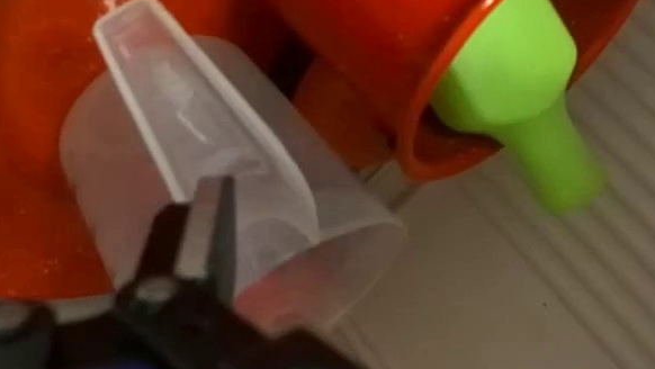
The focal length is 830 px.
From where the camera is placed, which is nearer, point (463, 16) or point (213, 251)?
point (213, 251)

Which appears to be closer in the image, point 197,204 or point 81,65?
point 197,204

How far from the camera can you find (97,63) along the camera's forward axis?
238mm

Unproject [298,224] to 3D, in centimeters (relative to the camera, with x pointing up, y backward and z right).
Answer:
(-0.9, -18.7, -0.7)

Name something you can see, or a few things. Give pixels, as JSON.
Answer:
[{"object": "translucent plastic cup", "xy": [245, 185]}]

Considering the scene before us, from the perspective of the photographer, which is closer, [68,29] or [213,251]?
[213,251]

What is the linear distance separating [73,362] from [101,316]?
0.45 inches

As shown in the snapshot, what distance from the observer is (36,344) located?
0.336ft

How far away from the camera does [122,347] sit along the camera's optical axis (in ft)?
0.366

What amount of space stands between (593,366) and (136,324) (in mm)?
289

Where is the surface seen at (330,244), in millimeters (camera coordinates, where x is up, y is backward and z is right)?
(-15, -205, 1)

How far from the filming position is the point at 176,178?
17.3cm

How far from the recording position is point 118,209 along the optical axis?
0.230m

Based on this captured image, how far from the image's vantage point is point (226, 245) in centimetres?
13.5

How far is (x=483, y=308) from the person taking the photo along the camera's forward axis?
38.1 cm

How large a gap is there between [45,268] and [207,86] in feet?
0.408

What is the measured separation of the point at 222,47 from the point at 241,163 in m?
0.077

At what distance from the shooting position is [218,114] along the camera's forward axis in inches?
6.98
